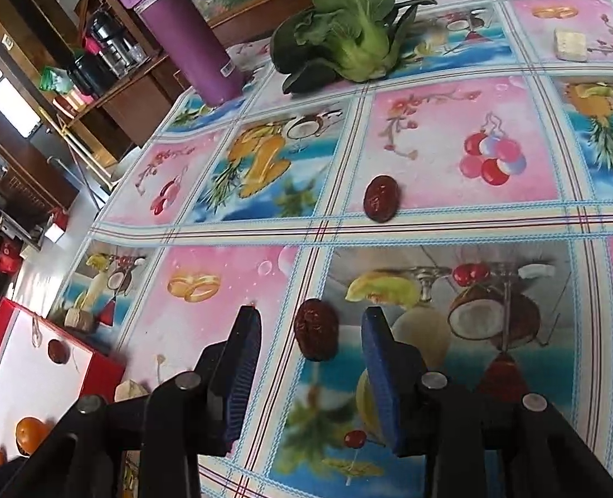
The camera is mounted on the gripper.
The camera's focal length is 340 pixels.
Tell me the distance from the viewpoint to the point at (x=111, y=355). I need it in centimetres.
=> 22.8
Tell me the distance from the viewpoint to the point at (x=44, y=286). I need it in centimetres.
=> 224.9
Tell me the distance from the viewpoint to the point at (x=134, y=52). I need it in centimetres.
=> 127.6
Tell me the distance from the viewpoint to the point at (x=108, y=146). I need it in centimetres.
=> 178.1
